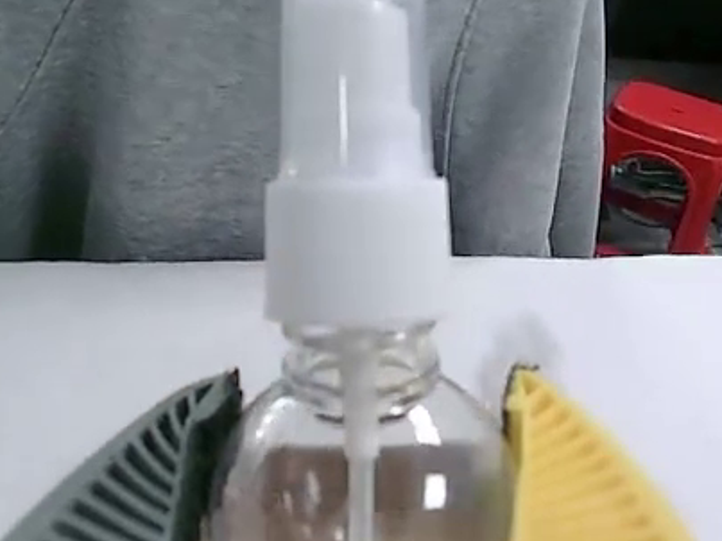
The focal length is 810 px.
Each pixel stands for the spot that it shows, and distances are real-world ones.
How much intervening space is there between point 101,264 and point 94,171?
0.183ft

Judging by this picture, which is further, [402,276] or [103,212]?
[103,212]

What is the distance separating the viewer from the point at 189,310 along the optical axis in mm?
448

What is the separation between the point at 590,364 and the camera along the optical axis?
463 mm

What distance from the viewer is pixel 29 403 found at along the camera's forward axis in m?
0.38

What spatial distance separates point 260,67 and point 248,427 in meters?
0.36

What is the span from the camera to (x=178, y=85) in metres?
0.45

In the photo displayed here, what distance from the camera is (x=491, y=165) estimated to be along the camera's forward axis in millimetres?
522

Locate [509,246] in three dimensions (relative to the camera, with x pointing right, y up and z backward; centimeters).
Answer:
(9.9, 1.6, -54.6)

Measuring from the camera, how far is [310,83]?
98 mm

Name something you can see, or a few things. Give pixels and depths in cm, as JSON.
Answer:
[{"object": "bottle", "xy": [355, 515], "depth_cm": 10.0}]

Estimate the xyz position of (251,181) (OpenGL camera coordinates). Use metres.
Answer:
(-0.067, 0.054, -0.487)

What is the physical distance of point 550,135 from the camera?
51.0 cm

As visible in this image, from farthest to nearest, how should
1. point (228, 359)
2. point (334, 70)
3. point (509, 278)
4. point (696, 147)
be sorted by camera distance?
point (696, 147) → point (509, 278) → point (228, 359) → point (334, 70)

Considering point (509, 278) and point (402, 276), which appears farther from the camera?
point (509, 278)

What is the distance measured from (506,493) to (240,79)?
379mm

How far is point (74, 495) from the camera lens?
0.09 metres

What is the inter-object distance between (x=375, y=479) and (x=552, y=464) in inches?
0.90
